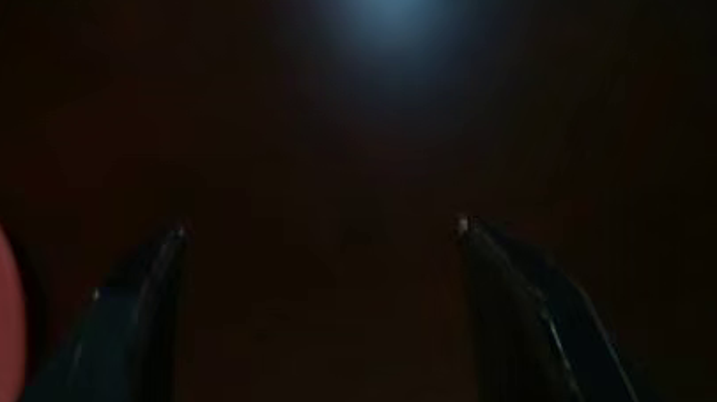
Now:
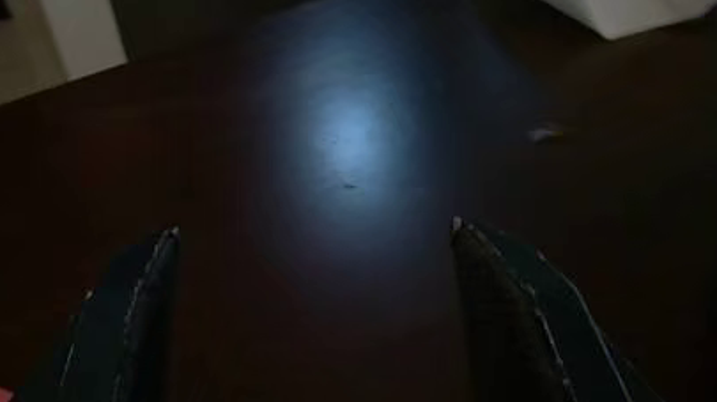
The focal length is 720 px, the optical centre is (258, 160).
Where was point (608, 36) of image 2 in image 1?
out of view
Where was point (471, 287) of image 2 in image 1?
on the gripper
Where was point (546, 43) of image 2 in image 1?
out of view
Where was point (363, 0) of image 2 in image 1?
out of view
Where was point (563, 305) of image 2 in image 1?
on the gripper
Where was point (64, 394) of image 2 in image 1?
on the gripper
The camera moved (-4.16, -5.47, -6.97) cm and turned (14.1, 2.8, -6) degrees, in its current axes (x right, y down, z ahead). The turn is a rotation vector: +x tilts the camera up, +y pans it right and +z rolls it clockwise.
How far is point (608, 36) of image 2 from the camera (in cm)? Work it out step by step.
In image 1: out of view, so can't triangulate
Estimated depth ≈ 49.0 cm
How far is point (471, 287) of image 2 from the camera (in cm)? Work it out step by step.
In image 1: it moves with the camera, so can't triangulate
Estimated depth ≈ 9.9 cm
